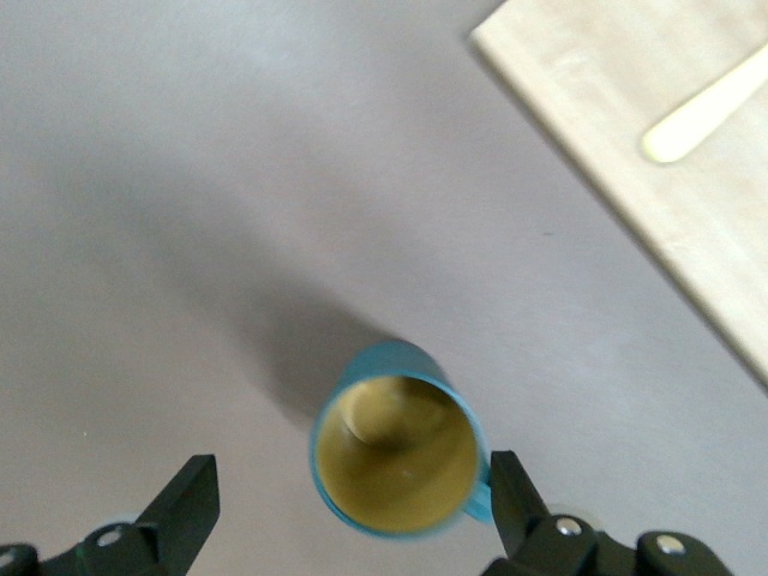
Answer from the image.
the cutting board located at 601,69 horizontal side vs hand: Right.
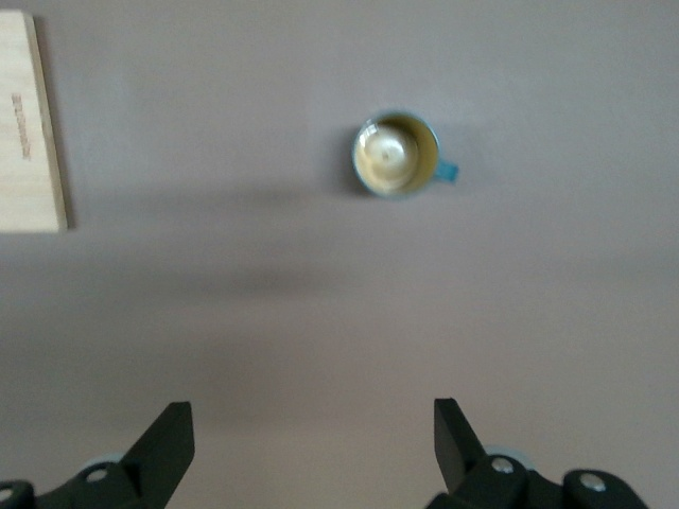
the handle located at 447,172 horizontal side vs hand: Right.
